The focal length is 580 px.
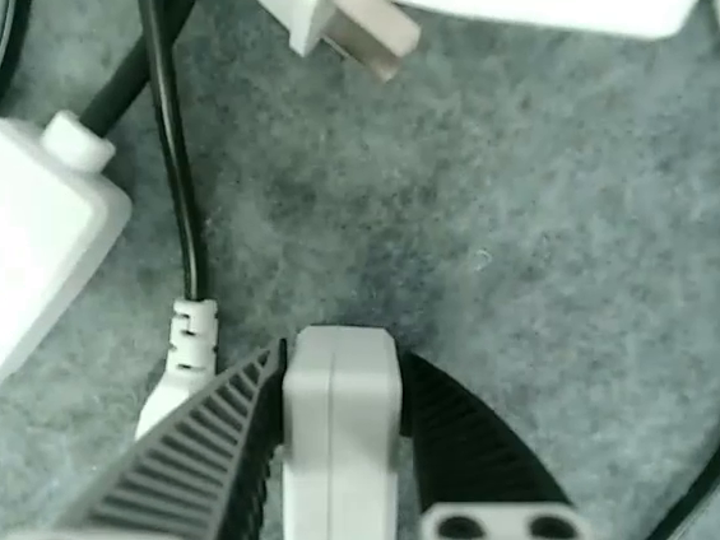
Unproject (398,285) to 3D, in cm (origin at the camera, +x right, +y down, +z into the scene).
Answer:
(0.7, 0.3, 10.4)

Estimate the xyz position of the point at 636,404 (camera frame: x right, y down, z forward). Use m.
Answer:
(0.051, 0.025, 0.110)

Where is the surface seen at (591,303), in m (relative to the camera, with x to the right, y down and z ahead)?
(0.041, 0.006, 0.105)

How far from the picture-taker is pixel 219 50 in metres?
0.094

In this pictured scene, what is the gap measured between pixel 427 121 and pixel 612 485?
0.079 metres

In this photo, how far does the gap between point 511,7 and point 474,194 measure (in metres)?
0.031

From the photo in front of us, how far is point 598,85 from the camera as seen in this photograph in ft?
0.308

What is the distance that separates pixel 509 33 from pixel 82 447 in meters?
0.111

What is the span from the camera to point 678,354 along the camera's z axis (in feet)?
0.352

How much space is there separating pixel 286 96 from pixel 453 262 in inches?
1.59

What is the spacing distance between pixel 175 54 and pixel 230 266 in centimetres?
3.7

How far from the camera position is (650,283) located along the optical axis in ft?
0.339

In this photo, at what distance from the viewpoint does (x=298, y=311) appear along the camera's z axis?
106mm

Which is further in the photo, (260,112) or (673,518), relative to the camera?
(673,518)

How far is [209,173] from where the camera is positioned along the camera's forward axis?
0.327 ft

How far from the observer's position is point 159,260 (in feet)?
0.343

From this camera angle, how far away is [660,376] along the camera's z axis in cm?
10.9

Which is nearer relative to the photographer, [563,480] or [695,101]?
[695,101]

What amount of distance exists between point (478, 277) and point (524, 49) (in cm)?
3.8

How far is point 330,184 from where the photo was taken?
9.9cm

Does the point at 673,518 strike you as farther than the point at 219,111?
Yes
